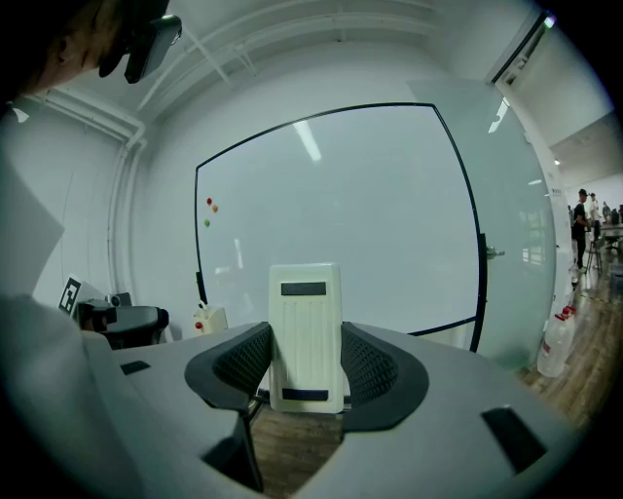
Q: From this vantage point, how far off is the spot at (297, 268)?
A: 10.9 cm.
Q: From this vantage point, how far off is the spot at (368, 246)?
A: 45.0 cm.
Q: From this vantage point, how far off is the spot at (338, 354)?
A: 9.4 cm.
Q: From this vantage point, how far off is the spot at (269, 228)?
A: 52.9 cm.
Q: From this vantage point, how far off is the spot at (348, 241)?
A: 46.5 cm.
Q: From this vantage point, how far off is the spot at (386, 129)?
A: 41.6 cm.
